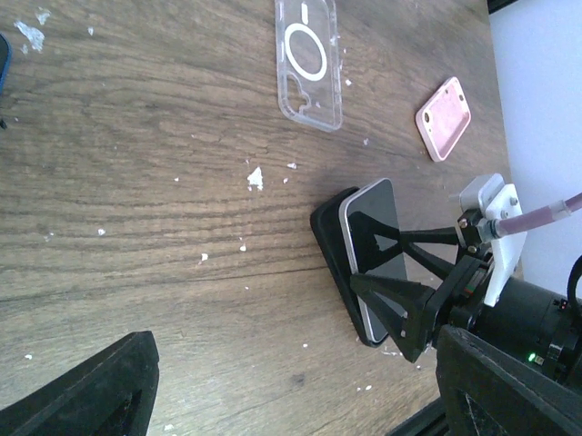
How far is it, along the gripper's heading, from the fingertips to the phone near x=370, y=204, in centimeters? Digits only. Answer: 23.0
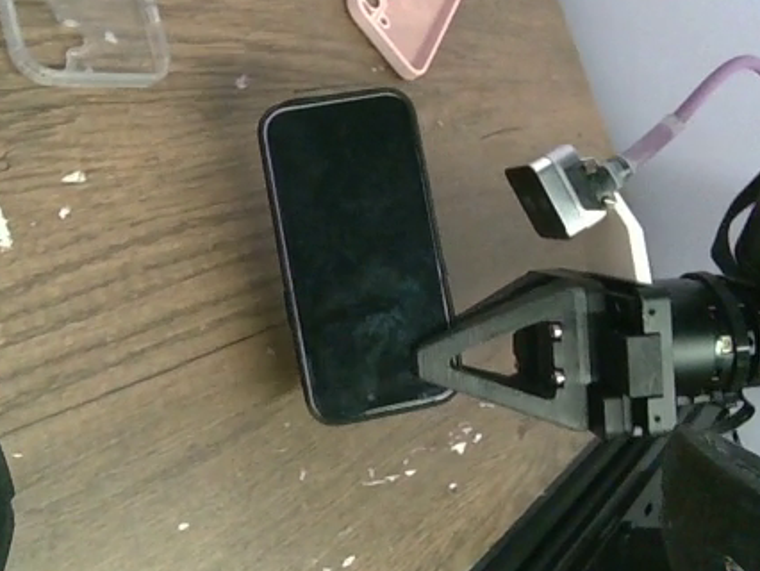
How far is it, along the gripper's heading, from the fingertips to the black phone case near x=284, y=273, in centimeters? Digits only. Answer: 20.5
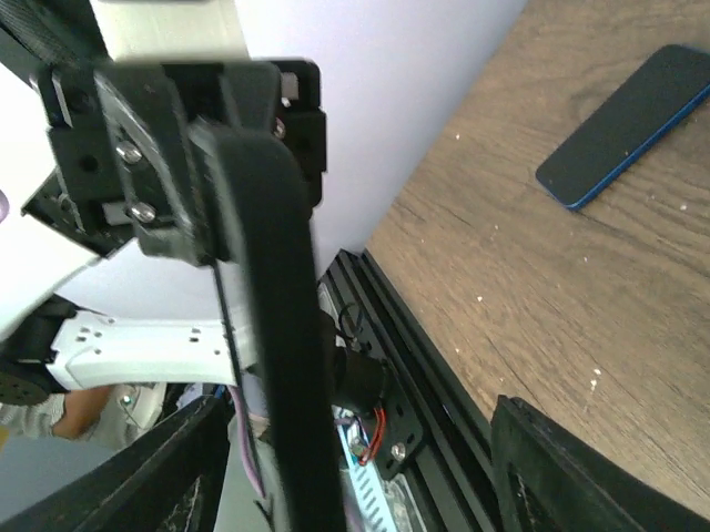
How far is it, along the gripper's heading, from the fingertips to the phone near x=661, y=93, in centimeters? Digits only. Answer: 29.9
